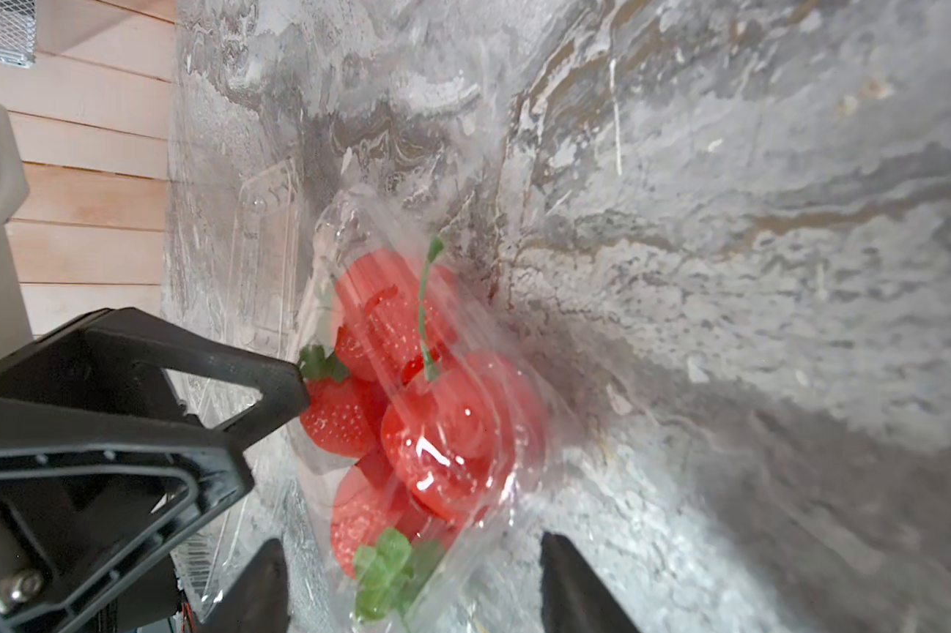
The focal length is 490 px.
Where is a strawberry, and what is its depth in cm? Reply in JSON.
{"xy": [341, 418], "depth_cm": 15.5}
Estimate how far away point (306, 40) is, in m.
0.269
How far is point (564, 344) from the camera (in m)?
0.131
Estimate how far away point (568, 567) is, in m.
0.084
